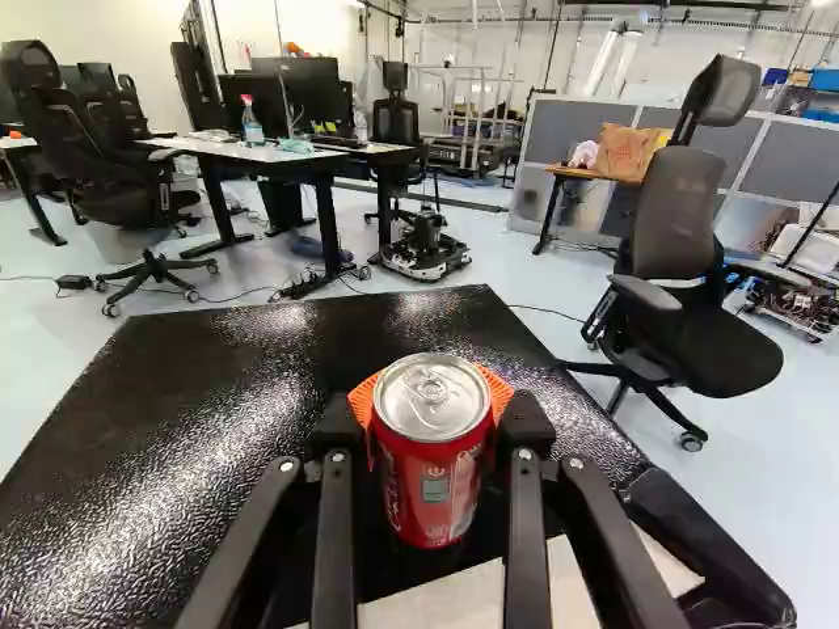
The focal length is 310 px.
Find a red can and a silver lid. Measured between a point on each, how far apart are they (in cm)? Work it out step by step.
Red can: at (433, 422), depth: about 13.4 cm
Silver lid: at (429, 396), depth: about 14.4 cm
Gap in the image plane: about 0.9 cm
Depth gap = 14.4 - 13.4 = 1.0 cm
Total distance = sqrt(gap in the image plane^2 + depth gap^2) = sqrt(0.9^2 + 1.0^2) = 1.3 cm
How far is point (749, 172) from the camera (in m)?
2.33
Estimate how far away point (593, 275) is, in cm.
258.3
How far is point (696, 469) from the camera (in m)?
1.15
